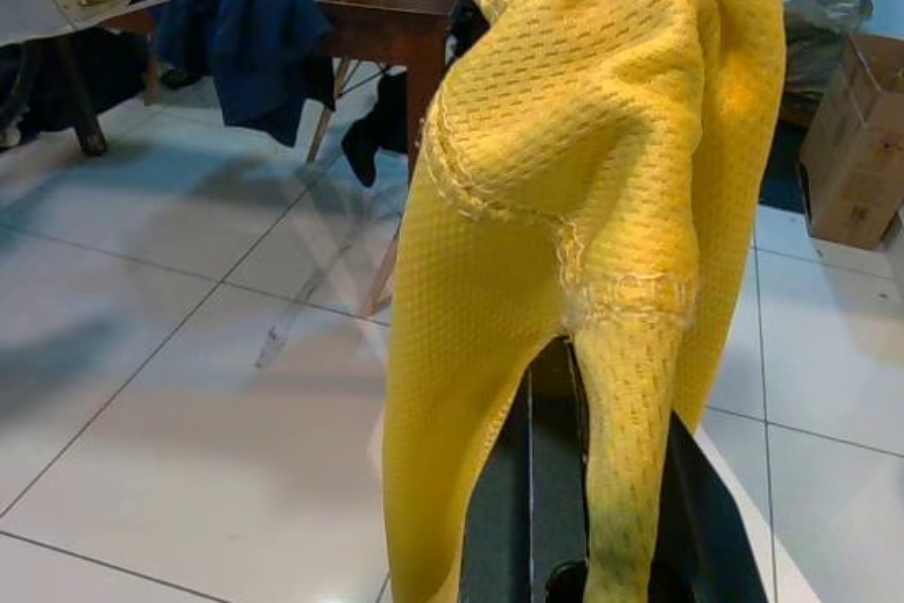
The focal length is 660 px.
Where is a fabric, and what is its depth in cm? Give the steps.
Position in the image: (249, 31)
Edge pixels: (158, 50), (311, 50)
Size in the image = 311 − 158 = 153 px
Physical size ≈ 18.8 cm
Depth = focal length × physical size / size in the image = 660 × 18.8 / 153 = 81.1 cm
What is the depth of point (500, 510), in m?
0.068
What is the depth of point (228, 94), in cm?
83.8
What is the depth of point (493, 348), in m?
0.114
